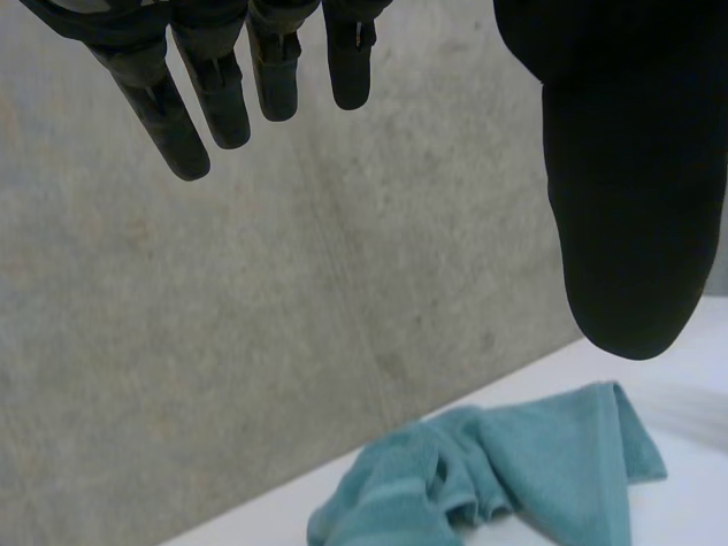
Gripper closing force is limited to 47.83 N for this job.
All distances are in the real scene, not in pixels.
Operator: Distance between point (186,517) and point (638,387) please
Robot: From point (186,517) to point (638,387) it is 64.2 centimeters.
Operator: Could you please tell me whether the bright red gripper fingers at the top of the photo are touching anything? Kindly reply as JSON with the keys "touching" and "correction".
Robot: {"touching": false, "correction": "The gripper fingers are black, not bright red."}
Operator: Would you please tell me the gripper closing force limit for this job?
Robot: The gripper closing force is limited to 47.83 N.
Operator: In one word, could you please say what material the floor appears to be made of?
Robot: Concrete
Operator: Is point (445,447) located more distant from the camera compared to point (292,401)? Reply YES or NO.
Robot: NO.
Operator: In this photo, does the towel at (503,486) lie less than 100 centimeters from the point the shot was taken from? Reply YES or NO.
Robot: YES.
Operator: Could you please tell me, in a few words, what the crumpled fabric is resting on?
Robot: On a white surface
